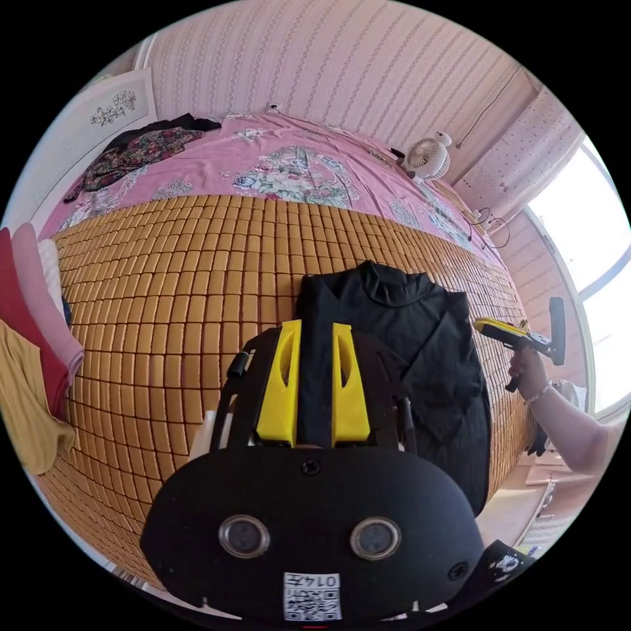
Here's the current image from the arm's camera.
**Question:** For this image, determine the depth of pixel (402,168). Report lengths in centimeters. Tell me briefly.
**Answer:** Pixel (402,168) is at a depth of 71.2 cm.

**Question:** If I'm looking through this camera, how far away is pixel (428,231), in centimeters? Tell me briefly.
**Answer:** From where the picture was taken, pixel (428,231) is about 50.8 cm away.

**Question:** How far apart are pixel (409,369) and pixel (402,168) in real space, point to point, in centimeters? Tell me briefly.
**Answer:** distance from pixel (409,369) to pixel (402,168) is roughly 101.9 cm

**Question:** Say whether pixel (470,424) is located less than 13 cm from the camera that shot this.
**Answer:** no

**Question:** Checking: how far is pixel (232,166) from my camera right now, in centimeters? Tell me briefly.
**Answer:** Pixel (232,166) is at a depth of 36.9 cm.

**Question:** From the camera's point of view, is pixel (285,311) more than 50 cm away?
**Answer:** no

